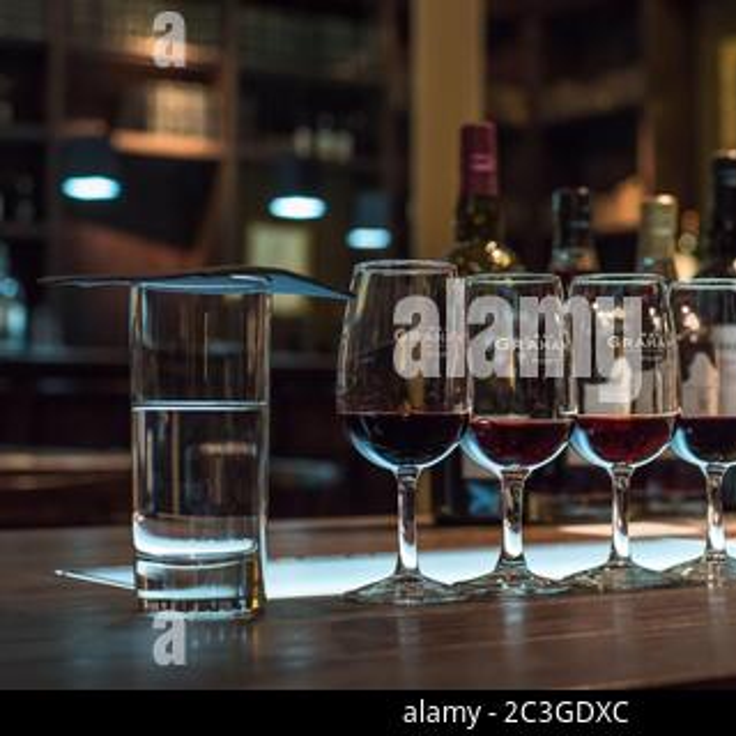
Between the wine glass at column 405, row 394 and the wine bottle at column 470, row 261, the one more in the foreground is the wine glass.
The real-world length of the wine glass at column 405, row 394 comes to approximately 17 cm.
The physical length of the glass of water at column 201, row 445 comes to roughly 16 cm.
